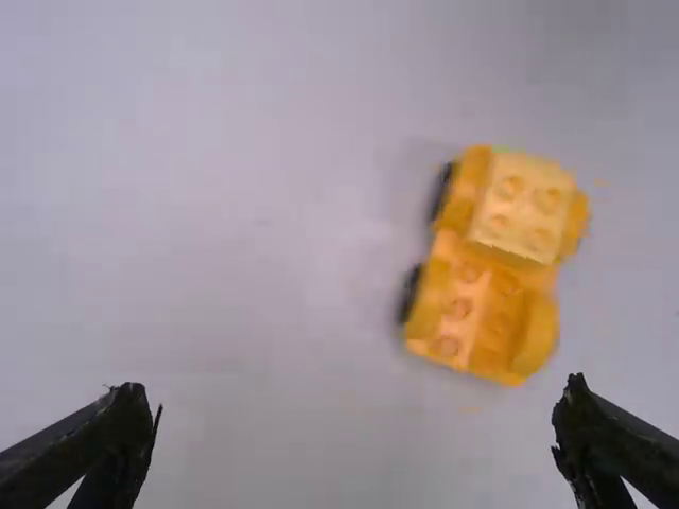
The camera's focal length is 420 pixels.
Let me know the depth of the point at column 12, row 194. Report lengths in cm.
18.9 centimetres.

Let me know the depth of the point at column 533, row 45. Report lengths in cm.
20.6 centimetres.

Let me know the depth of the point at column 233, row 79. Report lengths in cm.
20.0 centimetres.

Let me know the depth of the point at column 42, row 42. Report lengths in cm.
20.2 centimetres.

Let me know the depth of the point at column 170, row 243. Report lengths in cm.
18.7 centimetres.

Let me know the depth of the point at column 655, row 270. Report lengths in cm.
18.8 centimetres.

